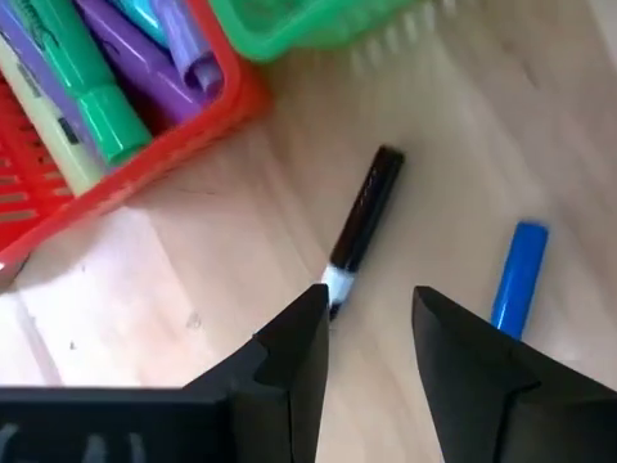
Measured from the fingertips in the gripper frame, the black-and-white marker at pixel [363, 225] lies 0.00 m left, 0.01 m up and 0.04 m forward.
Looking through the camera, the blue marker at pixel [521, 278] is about 0.13 m away.
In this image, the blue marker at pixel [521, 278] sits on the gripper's right.
